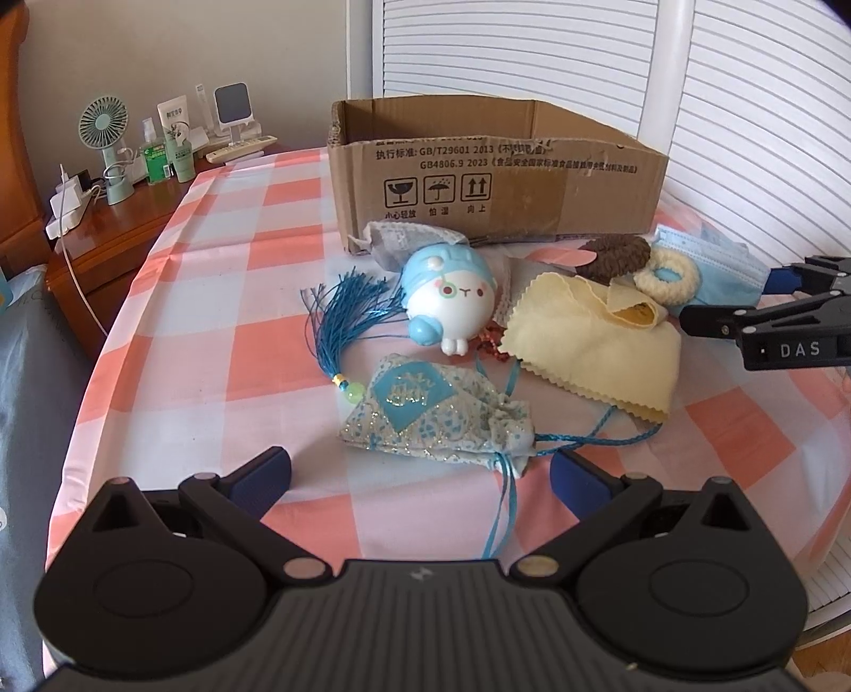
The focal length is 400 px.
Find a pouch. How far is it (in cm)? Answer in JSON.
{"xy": [436, 421], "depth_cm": 14.4}
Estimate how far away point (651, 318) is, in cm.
15.3
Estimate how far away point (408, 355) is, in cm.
19.7
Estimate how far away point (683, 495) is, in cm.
8.0
